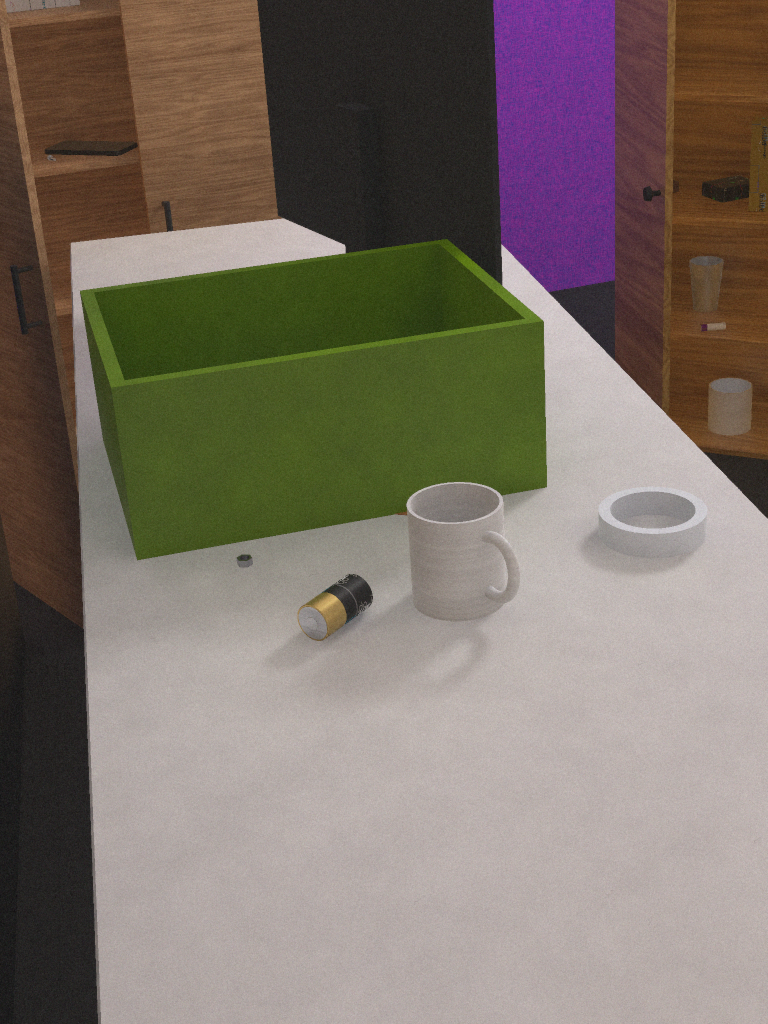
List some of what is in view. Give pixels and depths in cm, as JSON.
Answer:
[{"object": "mug", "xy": [460, 552], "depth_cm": 126.1}, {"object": "battery", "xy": [334, 607], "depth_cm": 126.8}]

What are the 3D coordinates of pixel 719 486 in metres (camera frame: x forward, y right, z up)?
(1.488, 0.321, 0.024)

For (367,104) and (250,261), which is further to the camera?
(250,261)

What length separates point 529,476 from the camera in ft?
4.92

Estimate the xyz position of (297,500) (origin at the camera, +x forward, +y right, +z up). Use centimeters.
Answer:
(144.6, -8.0, 1.1)

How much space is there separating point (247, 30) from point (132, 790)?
6.092 ft

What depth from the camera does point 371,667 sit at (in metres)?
1.23

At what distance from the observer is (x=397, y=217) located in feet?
6.05

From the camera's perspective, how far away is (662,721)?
3.737 ft

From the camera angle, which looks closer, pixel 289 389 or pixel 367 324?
pixel 289 389

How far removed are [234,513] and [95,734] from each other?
32.0 cm

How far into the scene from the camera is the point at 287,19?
1.95 m

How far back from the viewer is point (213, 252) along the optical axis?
232.0 cm

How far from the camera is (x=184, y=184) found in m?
2.72

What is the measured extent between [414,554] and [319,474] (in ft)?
0.62

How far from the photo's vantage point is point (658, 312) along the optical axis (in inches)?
114.31

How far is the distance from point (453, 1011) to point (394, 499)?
25.75 inches
